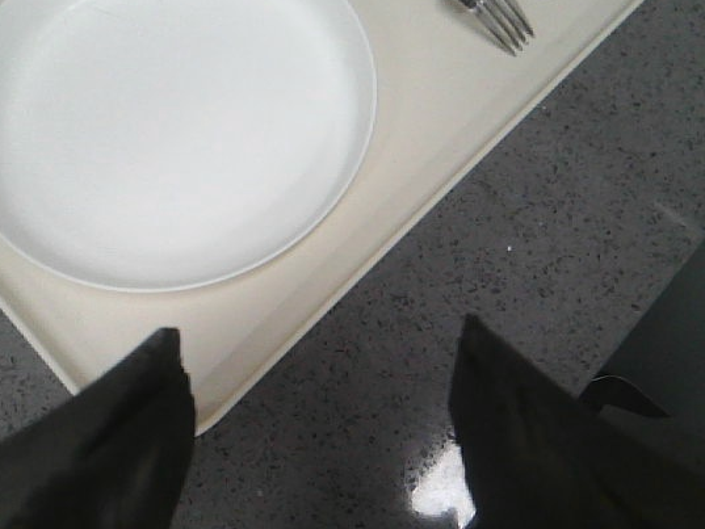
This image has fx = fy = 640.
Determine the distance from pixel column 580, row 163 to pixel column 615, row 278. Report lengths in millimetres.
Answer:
about 55 millimeters
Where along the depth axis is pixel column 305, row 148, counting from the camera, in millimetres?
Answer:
about 290 millimeters
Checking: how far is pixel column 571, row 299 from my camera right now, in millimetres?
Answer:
about 276 millimeters
